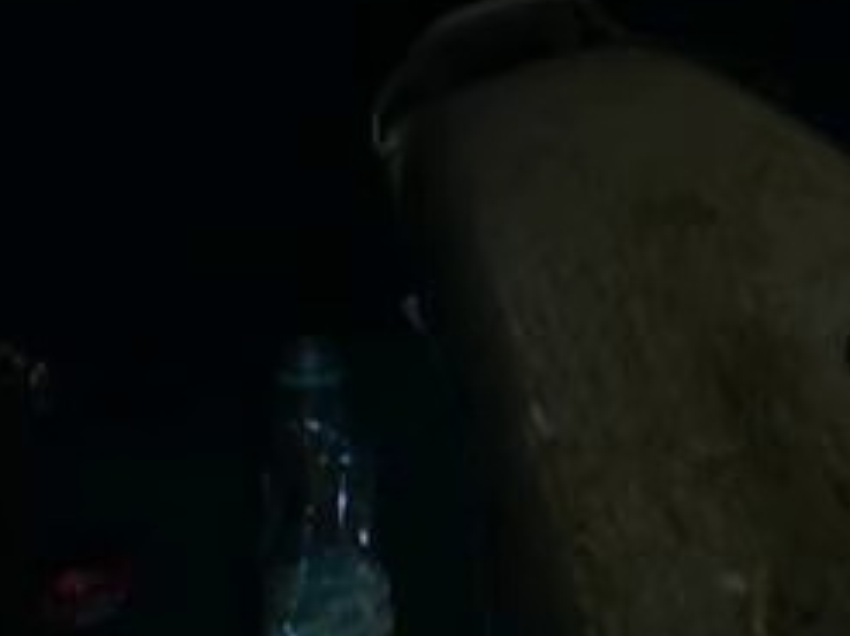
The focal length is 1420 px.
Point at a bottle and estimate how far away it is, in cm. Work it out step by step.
Position in the image: (333, 616)
Opposite edges: (267, 551), (378, 551)
Span in the image = 378 - 267 = 111 px
Real span: about 4.0 cm
Depth = focal length * real span / span in the image = 1420 * 4.0 / 111 = 51.2 cm
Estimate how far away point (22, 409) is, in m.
0.106
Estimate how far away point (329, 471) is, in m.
0.514
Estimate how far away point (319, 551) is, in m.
0.517
